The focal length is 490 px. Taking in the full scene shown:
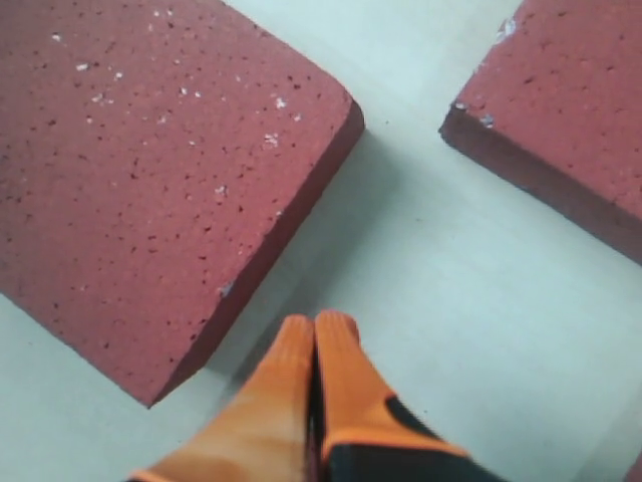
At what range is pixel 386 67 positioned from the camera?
7.95 inches

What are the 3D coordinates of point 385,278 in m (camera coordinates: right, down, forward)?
(0.026, 0.024, 0.200)

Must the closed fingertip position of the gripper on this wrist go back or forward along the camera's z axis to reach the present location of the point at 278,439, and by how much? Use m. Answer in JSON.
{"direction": "back", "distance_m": 0.052}

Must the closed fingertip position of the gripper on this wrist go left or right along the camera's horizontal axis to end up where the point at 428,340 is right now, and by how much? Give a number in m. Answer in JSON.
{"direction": "right", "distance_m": 0.044}

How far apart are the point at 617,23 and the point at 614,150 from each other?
0.121ft

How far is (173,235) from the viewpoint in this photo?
0.161 m

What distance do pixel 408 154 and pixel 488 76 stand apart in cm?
5.5

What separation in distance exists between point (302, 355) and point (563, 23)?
12.3 cm

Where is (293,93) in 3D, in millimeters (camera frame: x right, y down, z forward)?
(-9, -40, 157)

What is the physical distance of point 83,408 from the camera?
213mm

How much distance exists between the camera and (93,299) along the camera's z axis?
0.536ft

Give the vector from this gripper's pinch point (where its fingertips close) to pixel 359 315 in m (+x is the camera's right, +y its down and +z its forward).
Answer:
(0.016, 0.007, 0.080)

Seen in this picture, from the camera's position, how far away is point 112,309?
0.163 m

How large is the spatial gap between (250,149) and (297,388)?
0.093m

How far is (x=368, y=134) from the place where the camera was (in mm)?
202

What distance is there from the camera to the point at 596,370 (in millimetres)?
189

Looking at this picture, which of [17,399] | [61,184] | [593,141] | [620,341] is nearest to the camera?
[593,141]

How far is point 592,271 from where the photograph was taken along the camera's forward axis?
0.190 meters

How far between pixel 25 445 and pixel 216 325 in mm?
117

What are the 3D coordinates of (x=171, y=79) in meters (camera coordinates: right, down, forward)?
(-0.049, -0.046, 0.164)

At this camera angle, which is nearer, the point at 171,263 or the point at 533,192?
the point at 171,263

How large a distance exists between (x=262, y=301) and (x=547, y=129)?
12.4cm

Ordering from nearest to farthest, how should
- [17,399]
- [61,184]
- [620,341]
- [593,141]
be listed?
1. [593,141]
2. [61,184]
3. [620,341]
4. [17,399]

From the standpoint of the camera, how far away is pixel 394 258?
199 millimetres

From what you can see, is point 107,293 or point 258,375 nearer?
point 258,375

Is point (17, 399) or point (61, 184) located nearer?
point (61, 184)

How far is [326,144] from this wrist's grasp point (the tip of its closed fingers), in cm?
6.6
